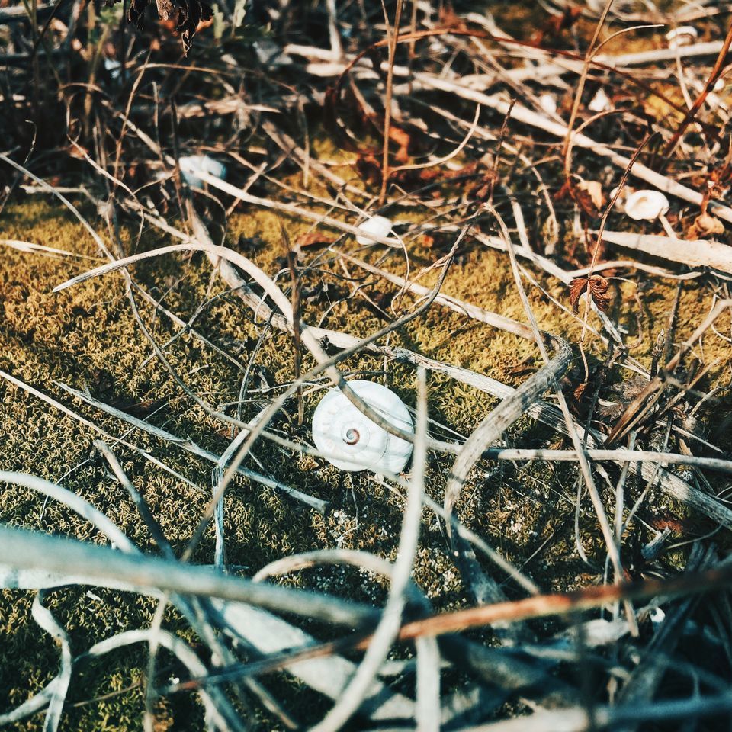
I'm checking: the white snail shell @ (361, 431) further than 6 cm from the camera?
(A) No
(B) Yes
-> (B) Yes
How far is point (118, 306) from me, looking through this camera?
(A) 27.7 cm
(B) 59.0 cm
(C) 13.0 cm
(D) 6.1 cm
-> (C) 13.0 cm
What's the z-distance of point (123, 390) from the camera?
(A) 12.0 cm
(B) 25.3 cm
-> (A) 12.0 cm
